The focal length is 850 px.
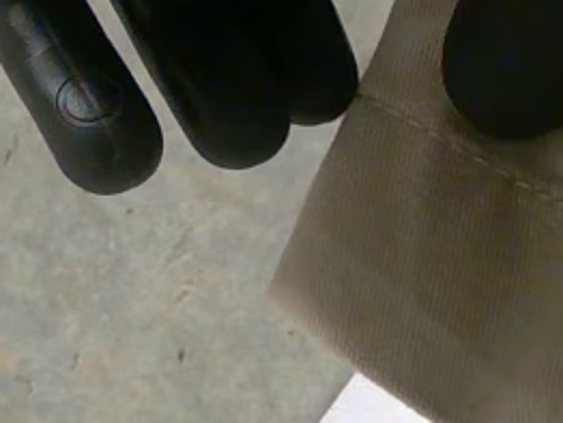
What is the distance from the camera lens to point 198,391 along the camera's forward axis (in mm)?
546

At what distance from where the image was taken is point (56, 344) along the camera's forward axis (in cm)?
53.2

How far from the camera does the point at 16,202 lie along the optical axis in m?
0.525

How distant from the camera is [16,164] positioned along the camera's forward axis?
1.718ft

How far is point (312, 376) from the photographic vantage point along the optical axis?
0.557 m

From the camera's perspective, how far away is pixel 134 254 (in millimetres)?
537

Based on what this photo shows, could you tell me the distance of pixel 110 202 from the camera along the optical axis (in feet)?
1.751

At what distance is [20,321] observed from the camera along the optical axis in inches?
20.78

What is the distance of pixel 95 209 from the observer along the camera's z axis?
532mm
